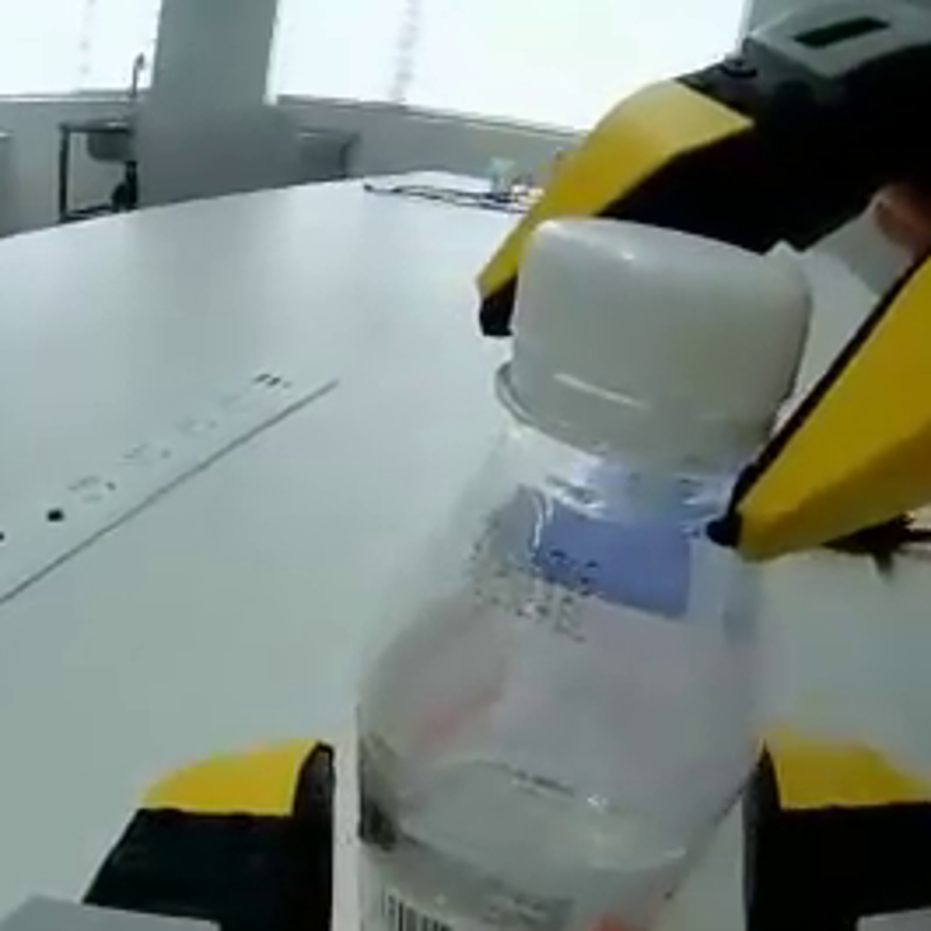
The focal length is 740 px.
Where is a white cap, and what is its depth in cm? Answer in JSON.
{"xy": [652, 341], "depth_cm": 6.8}
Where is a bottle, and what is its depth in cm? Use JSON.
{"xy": [561, 719], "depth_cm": 7.6}
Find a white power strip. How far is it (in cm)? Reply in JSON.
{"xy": [15, 544], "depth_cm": 25.8}
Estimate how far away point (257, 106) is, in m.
2.59
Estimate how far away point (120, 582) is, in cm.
25.8
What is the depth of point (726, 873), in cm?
18.7
